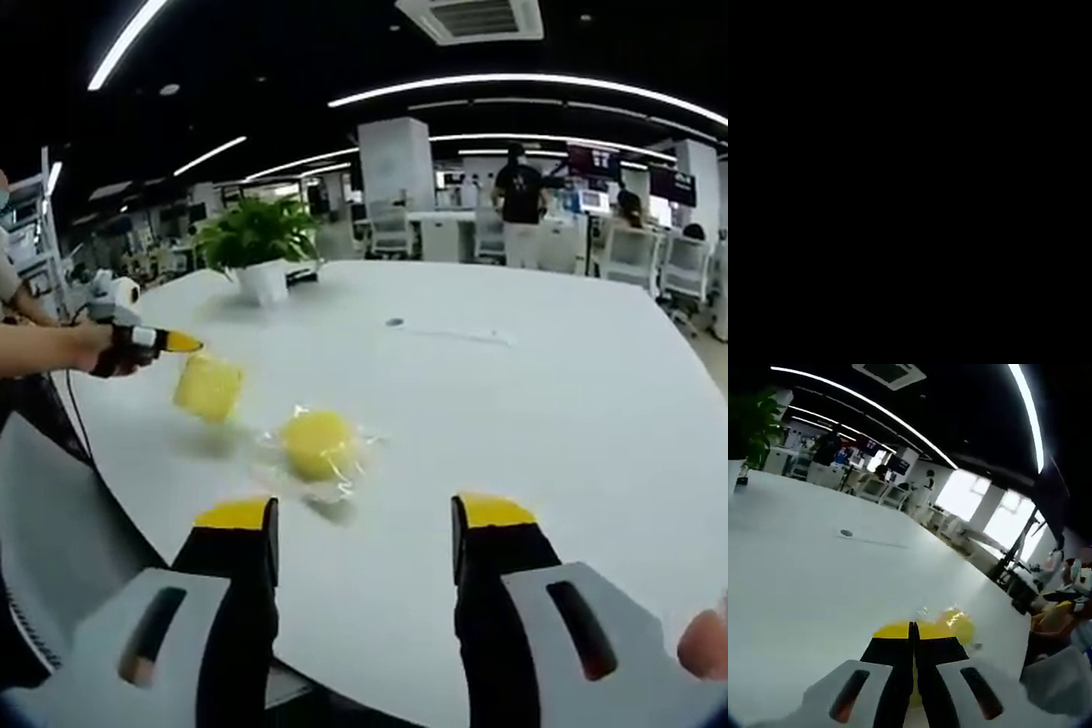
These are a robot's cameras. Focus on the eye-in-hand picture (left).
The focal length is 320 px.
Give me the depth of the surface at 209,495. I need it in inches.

12.5

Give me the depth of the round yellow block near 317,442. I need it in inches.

13.0

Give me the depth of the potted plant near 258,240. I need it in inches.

31.0

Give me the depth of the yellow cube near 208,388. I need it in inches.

14.8

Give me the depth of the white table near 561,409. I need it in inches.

14.6

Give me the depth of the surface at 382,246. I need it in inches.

134.2

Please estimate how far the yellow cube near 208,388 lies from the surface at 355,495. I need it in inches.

8.8

